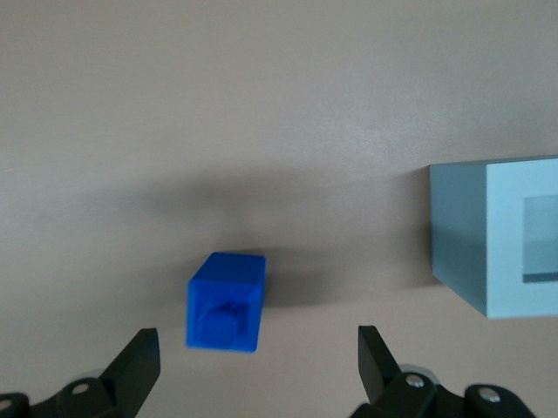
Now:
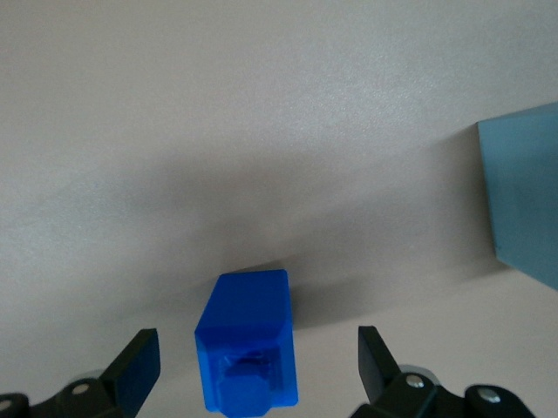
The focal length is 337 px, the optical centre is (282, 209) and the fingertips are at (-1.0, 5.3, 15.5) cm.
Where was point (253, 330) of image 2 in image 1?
[232, 287]
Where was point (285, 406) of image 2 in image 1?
[245, 351]
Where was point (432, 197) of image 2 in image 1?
[388, 217]
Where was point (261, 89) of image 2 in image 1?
[269, 113]
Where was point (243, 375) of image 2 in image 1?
[220, 314]
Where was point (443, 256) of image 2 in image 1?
[391, 265]
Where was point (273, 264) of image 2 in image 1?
[255, 250]
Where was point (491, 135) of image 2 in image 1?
[438, 177]
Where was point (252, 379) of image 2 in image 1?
[226, 317]
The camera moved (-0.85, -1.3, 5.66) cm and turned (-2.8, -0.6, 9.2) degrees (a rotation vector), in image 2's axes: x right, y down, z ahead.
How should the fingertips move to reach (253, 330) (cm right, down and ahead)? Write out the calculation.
Match in image 1: (232, 287)
Lens distortion: small
Without the rotation = (232, 287) rotated by (2.8, 0.6, -9.2) degrees = (248, 276)
Shift in y = 276 - 330 = -54 px
Pixels from centre = 276 - 209 = 67 px
Depth = (focal length × move down - pixels from centre × move ahead) / shift = (337 × (-1.3) - 67 × 5.66) / (-54) = (-438.1 - 379.22) / (-54) = -817.32 / (-54) = 15.1 cm
Right of the camera = (x - centre x) × depth / focal length = (253 - 282) × 15.1 / 337 = -1.3 cm
Down from the camera = (y - centre y) × depth / focal length = (330 - 209) × 15.1 / 337 = 5.4 cm
From the fingertips = (right, down, depth) - fingertips = (-1.3, 5.4, 15.1) - (-1.0, 5.3, 15.5) = (-0.3, 0.1, -0.4) cm
If I closed now, would that point be between the fingertips? yes
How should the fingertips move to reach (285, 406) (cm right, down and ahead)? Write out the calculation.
Match in image 1: (245, 351)
Lens distortion: small
Without the rotation = (245, 351) rotated by (2.8, 0.6, -9.2) degrees = (271, 336)
Shift in y = 336 - 406 = -70 px
Pixels from centre = 336 - 209 = 127 px
Depth = (focal length × move down - pixels from centre × move ahead) / shift = (337 × (-1.3) - 127 × 5.66) / (-70) = (-438.1 - 718.82) / (-70) = -1156.92 / (-70) = 16.5 cm
Right of the camera = (x - centre x) × depth / focal length = (285 - 282) × 16.5 / 337 = 0.1 cm
Down from the camera = (y - centre y) × depth / focal length = (406 - 209) × 16.5 / 337 = 9.6 cm
From the fingertips = (right, down, depth) - fingertips = (0.1, 9.6, 16.5) - (-1.0, 5.3, 15.5) = (1.1, 4.3, 1.0) cm
If I closed now, would that point be between the fingertips? no
